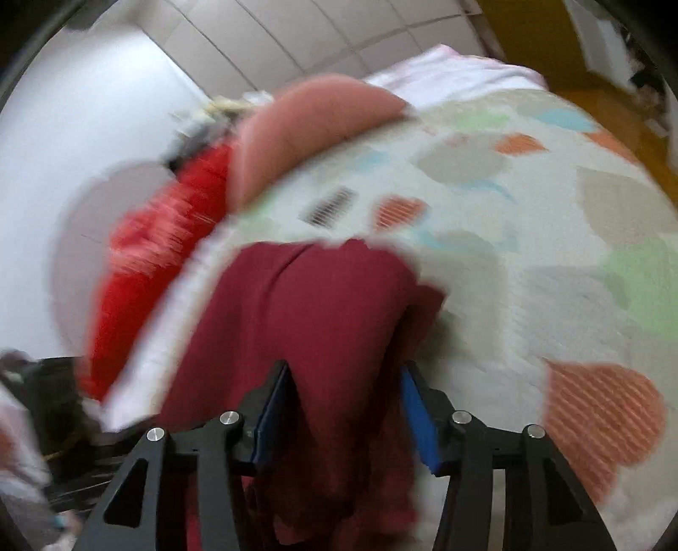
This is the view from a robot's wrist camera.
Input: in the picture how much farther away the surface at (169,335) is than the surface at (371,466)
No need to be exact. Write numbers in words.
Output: three hundred two millimetres
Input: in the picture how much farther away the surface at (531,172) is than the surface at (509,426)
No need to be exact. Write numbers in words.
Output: seventy-five millimetres
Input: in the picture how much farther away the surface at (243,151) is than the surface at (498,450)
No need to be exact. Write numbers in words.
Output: four hundred eleven millimetres
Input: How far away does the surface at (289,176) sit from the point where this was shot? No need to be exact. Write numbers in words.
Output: four hundred ninety-four millimetres
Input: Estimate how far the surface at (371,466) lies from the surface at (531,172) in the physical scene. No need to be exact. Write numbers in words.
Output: two hundred eighty-three millimetres
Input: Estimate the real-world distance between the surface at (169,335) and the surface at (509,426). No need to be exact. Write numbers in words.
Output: five hundred twenty-eight millimetres
